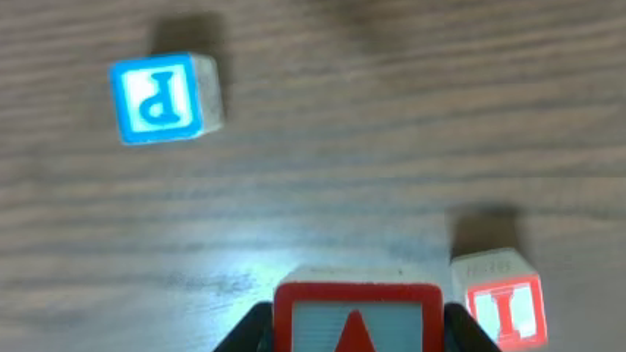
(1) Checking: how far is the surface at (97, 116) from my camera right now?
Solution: about 21.1cm
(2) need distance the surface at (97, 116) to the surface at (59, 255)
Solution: about 6.7cm
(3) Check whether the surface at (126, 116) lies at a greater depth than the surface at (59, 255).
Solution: no
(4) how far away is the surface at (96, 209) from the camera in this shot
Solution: about 21.9cm
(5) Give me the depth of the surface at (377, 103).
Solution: about 20.0cm
